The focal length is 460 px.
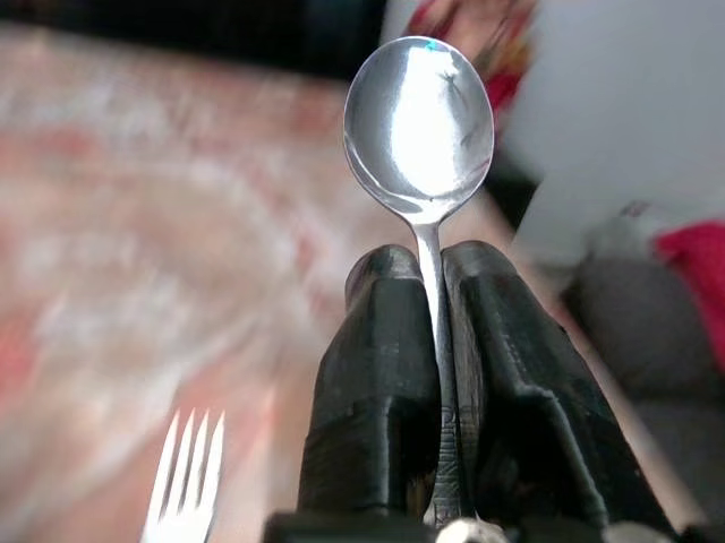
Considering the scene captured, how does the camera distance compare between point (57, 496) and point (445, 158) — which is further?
point (57, 496)

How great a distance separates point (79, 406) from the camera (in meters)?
0.22

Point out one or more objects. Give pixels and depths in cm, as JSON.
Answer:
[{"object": "silver spoon", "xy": [419, 113], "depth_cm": 11.9}, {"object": "fork", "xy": [182, 482], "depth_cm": 19.6}]

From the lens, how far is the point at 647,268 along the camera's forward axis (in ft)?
2.87

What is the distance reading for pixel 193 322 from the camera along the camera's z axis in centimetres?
27.9

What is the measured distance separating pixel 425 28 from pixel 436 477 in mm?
993

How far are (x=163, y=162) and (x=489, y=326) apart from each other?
46.2 centimetres

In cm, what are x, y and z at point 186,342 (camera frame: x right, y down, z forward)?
(-10.3, 4.2, 26.5)

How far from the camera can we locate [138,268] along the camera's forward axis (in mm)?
310

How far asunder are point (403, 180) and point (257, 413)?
0.17m

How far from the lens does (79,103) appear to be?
1.766 feet

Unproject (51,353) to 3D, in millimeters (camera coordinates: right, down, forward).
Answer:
(-165, 44, 239)

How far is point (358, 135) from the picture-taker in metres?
0.12

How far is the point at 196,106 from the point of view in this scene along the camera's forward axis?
2.040ft

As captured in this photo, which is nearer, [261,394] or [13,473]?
[13,473]

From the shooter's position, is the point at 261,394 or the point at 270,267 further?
the point at 270,267

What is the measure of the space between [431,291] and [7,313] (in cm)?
26.4

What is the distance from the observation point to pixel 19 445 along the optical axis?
19.7 centimetres
